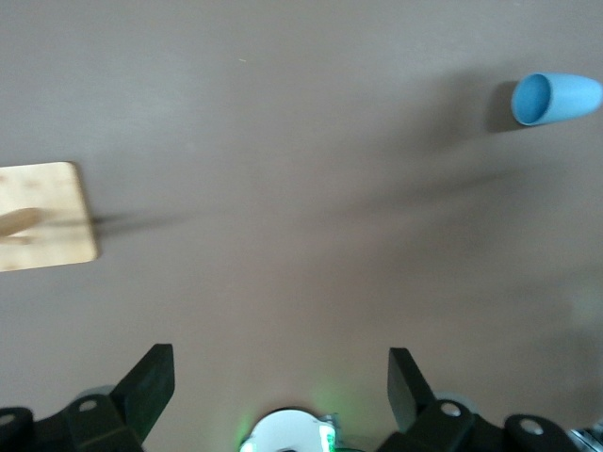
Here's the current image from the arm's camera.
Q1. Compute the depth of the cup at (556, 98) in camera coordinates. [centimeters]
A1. 53.7 centimeters

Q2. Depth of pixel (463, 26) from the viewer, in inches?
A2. 22.0 inches

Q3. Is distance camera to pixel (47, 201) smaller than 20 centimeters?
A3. nope

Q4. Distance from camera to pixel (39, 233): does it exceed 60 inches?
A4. nope

